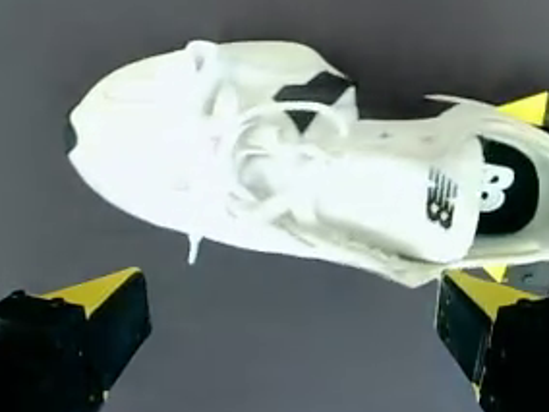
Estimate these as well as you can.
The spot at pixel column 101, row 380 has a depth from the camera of 8.5cm.
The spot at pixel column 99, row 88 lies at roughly 19.7cm from the camera.
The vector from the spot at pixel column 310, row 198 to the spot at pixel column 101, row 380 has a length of 10.9cm.
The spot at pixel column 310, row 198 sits 16.8cm from the camera.
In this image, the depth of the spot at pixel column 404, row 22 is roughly 22.8cm.
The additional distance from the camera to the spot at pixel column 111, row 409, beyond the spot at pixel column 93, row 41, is 9.8cm.
